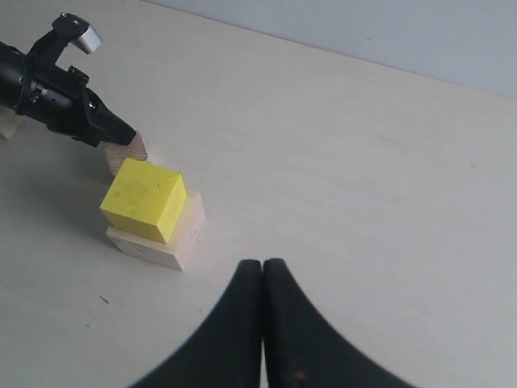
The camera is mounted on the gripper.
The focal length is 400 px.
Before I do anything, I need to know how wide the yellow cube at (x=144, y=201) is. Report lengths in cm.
approx. 7.8 centimeters

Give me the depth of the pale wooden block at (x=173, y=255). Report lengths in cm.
approx. 43.8 centimeters

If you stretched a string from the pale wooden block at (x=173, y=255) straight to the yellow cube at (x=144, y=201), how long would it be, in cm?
approx. 7.7 centimeters

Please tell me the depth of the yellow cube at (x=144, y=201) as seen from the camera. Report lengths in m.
approx. 0.395 meters

